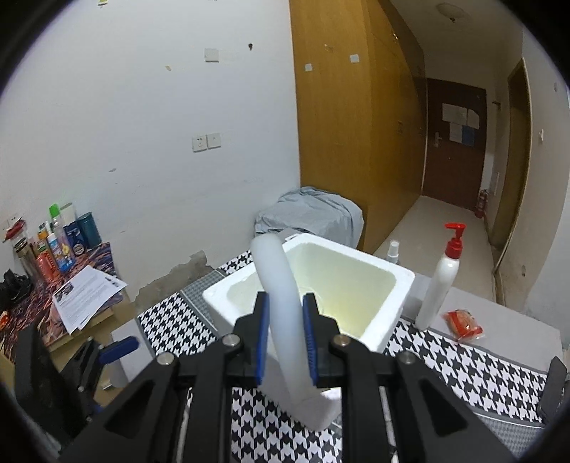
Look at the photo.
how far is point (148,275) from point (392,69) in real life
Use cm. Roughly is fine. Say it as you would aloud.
Two hundred twenty-three centimetres
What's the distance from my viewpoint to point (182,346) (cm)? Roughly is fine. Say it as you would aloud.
Thirty-three centimetres
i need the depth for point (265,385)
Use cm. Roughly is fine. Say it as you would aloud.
Twenty-one centimetres
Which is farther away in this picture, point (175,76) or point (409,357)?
Point (175,76)
